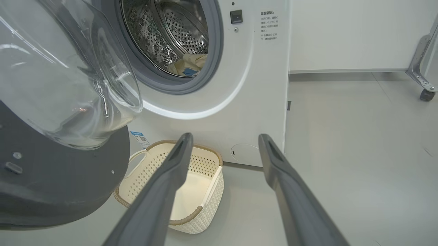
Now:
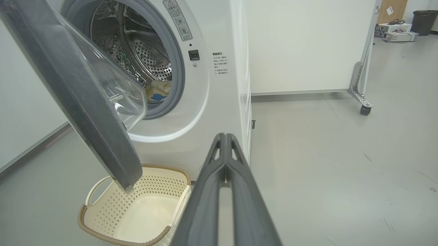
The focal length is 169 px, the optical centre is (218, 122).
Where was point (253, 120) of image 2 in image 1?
[289, 101]
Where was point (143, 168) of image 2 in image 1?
[174, 145]
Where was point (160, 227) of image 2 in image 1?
[190, 204]
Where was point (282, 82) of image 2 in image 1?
[326, 59]
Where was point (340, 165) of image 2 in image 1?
[393, 157]
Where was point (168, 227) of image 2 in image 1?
[200, 207]
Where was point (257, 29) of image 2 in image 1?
out of view
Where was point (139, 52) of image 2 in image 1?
[170, 23]
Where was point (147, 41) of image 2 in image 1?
[179, 10]
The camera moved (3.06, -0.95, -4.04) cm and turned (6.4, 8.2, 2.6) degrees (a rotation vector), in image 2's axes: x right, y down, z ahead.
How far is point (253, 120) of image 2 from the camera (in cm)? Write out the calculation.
In image 1: (289, 101)
Lens distortion: small
Without the rotation = (289, 101) rotated by (-6.4, -8.2, -2.6) degrees = (261, 118)
Disparity in x = 261 - 253 = 8 px, too small to triangulate
Depth ≈ 89.7 cm
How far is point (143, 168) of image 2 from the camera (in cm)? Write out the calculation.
In image 1: (174, 145)
Lens distortion: small
Without the rotation = (174, 145) rotated by (-6.4, -8.2, -2.6) degrees = (147, 169)
Disparity in x = 147 - 143 = 4 px, too small to triangulate
Depth ≈ 52.9 cm
